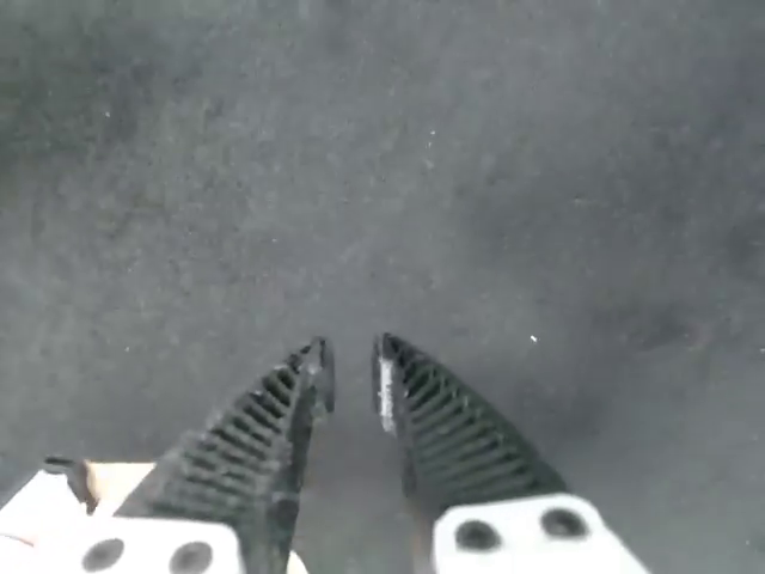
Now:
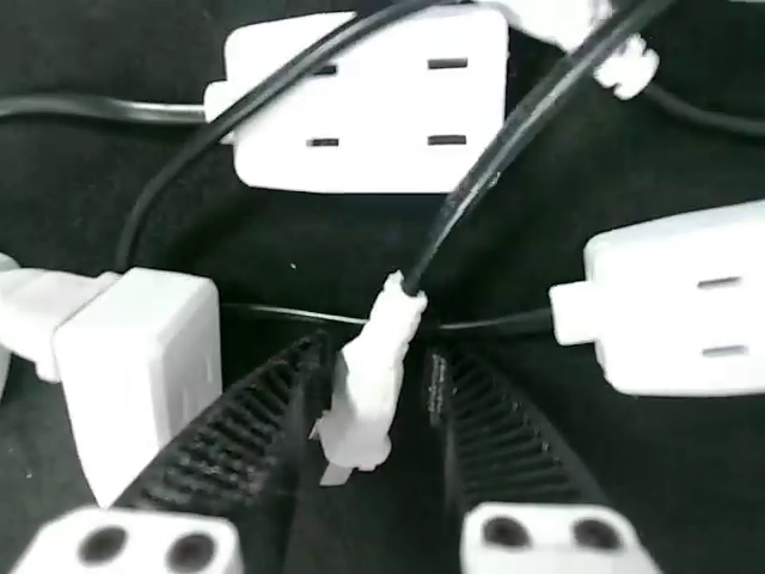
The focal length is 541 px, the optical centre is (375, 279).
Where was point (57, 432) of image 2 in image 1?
out of view
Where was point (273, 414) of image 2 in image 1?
on the gripper
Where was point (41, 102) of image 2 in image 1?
out of view
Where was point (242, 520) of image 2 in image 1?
on the gripper
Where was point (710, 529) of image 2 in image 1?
out of view
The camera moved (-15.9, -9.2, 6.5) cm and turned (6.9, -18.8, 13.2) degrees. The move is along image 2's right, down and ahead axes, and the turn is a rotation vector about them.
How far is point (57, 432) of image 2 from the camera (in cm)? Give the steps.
Same point in image 1: out of view, so can't triangulate
Depth by eye ≈ 15.6 cm
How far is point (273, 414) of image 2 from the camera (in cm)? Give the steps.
Same point in image 1: it moves with the camera, so can't triangulate
Depth by eye ≈ 10.2 cm
